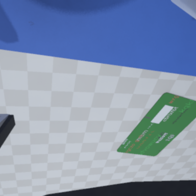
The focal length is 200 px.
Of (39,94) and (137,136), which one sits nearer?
(39,94)

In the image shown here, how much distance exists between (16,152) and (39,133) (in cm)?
3.4

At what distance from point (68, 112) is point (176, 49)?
93 mm

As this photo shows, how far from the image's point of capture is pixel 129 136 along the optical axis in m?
0.199

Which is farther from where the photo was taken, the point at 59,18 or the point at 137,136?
the point at 137,136

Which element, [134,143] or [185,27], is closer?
[185,27]

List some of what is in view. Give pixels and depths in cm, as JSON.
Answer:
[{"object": "card", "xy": [162, 124], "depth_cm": 19.5}]

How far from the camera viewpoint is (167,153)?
9.34 inches

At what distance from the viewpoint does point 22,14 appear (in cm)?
10.7

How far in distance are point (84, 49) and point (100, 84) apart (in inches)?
1.25

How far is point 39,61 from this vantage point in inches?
5.02

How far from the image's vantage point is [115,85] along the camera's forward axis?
0.152 metres

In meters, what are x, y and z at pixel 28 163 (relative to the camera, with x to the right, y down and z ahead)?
(-0.069, 0.065, 0.200)

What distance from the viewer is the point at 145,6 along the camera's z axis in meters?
0.115

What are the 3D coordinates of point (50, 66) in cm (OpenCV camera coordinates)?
(-3.1, -2.0, 13.2)

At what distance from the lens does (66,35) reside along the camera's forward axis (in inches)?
4.66

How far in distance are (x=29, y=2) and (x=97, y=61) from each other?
0.172 feet

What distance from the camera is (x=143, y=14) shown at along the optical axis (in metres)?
0.118
